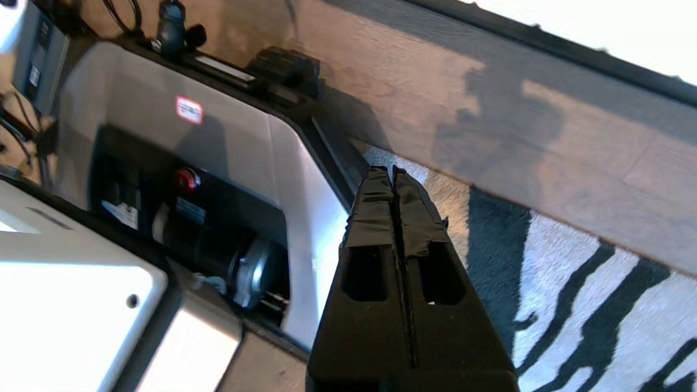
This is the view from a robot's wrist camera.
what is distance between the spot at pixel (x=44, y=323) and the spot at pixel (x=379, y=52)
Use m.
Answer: ~0.497 metres
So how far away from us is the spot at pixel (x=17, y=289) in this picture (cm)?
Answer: I'd estimate 22.2 centimetres.
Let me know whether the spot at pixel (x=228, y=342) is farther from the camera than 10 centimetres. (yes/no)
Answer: Yes.
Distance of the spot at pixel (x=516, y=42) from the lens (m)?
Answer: I'd estimate 0.501 metres.
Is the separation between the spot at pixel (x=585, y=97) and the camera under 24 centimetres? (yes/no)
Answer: No.
